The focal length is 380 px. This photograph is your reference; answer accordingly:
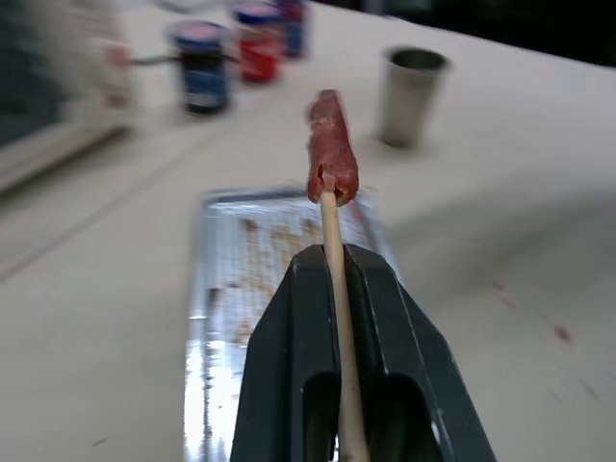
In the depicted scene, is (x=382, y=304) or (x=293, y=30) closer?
(x=382, y=304)

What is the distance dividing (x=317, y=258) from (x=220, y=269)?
0.579ft

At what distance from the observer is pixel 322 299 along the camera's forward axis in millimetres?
70

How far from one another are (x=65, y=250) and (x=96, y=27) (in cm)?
17.0

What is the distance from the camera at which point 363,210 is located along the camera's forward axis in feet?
0.96

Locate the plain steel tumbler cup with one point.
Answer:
(411, 93)

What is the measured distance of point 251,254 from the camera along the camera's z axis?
0.843ft

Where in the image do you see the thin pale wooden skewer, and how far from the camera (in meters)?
[331, 250], 0.092 meters

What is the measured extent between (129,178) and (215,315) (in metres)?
0.17

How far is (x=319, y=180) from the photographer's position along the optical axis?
0.12 metres

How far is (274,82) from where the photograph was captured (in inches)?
17.88

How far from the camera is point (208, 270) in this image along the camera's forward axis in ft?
0.81

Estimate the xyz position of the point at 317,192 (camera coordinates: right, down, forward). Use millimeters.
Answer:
(3, -13, 123)

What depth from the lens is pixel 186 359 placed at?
0.671 feet

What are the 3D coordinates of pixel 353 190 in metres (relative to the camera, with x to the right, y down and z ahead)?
(0.016, -0.014, 0.126)

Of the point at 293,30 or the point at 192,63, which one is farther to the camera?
the point at 293,30

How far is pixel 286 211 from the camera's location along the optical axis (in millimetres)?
288

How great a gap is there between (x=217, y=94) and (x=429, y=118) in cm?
22.7

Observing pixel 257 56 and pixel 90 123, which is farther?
pixel 257 56
